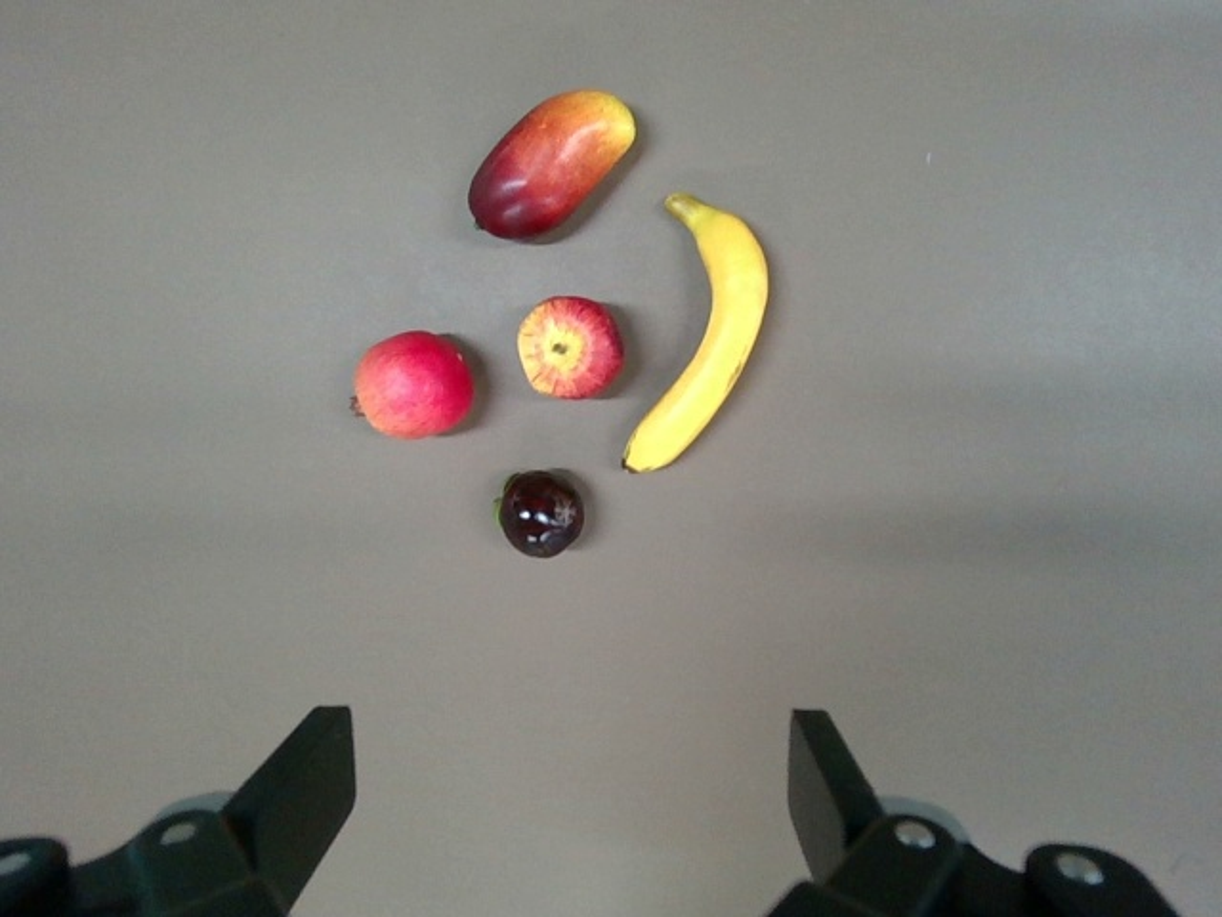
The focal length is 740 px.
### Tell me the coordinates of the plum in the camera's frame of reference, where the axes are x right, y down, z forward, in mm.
(-50, 33, 511)

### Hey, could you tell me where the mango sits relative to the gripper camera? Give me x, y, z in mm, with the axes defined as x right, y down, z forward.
(-41, -193, 467)

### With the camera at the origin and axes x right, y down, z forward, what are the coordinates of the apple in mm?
(-30, -78, 475)

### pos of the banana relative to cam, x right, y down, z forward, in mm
(61, -87, 491)

